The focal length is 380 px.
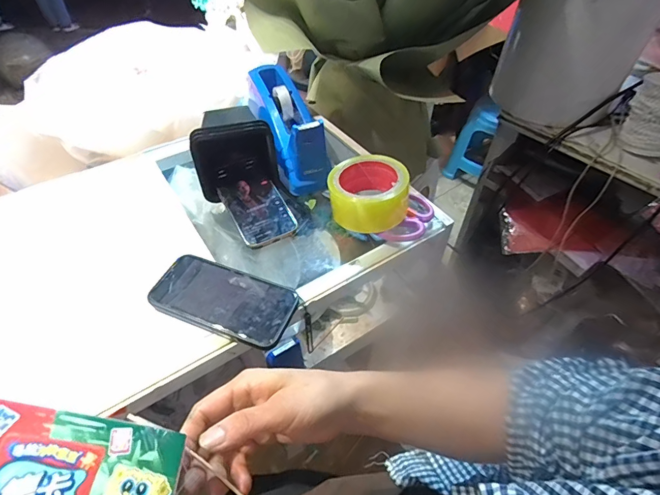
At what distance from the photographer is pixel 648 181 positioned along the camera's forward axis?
635 millimetres

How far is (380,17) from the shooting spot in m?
0.57

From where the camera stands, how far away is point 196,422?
268 millimetres

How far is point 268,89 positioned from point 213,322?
362mm

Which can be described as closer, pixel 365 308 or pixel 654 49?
pixel 365 308

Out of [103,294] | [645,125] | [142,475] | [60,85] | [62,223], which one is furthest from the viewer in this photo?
[60,85]

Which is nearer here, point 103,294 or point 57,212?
point 103,294

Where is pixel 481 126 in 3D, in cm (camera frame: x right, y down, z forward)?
(62.9, -50.2, 158.1)

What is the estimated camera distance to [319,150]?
525mm

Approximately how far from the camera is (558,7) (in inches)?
26.06

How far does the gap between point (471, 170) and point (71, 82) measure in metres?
1.49

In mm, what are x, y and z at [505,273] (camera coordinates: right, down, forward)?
(437, 64, 949)

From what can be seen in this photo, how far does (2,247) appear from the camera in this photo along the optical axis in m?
0.54

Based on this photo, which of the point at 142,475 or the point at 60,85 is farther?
the point at 60,85

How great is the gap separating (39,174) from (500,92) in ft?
3.95

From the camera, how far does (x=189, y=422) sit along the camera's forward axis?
10.55 inches

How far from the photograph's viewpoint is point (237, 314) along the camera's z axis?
0.41 m

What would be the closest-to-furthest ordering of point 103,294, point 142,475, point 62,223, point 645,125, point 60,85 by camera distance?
1. point 142,475
2. point 103,294
3. point 62,223
4. point 645,125
5. point 60,85

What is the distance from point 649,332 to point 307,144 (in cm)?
79.0

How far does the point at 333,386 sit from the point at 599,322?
834mm

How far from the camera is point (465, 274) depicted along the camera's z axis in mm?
1082

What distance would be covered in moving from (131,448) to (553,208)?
2.866 feet

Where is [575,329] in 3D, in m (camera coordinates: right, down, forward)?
(0.564, 0.187, 0.873)
